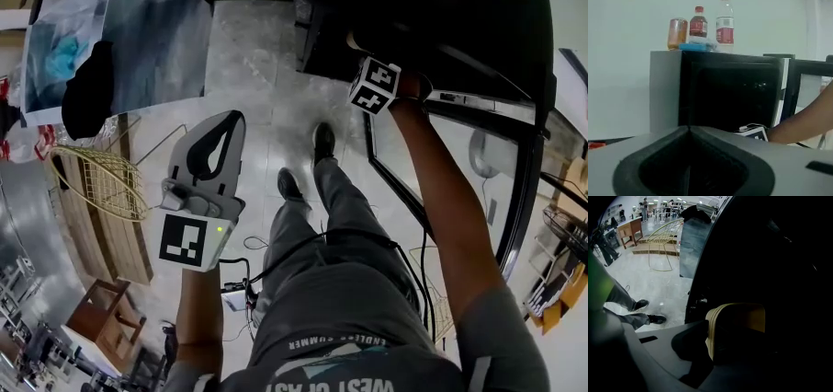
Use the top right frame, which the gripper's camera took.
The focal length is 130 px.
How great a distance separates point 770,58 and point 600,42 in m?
0.77

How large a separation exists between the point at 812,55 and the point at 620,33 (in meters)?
3.14

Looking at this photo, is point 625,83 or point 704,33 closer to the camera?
point 704,33

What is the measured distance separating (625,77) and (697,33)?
0.52 metres

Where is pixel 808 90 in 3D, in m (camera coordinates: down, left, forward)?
(-0.009, -0.313, 0.386)

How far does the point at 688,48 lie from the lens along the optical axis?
28.1cm

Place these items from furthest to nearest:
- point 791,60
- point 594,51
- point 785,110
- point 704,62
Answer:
point 594,51
point 785,110
point 791,60
point 704,62

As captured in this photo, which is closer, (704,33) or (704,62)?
(704,62)

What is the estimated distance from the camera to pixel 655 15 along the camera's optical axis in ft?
2.01

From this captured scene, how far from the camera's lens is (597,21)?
448 mm

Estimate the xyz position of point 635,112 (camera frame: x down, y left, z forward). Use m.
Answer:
(0.110, 0.447, 0.748)

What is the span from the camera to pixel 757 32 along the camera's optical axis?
118.2 cm

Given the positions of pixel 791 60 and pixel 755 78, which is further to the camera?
pixel 755 78

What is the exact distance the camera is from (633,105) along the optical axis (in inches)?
28.54

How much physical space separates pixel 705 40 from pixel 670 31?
163 mm

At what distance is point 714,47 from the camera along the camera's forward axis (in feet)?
1.02

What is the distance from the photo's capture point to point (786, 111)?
435 mm

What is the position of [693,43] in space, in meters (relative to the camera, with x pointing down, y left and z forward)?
(-0.129, 0.041, 0.296)

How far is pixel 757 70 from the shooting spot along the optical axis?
0.43m

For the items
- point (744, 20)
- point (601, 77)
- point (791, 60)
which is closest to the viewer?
point (791, 60)

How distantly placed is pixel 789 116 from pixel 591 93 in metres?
0.91

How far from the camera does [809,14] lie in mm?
2094

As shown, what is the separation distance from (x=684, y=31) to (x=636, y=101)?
1.810 feet
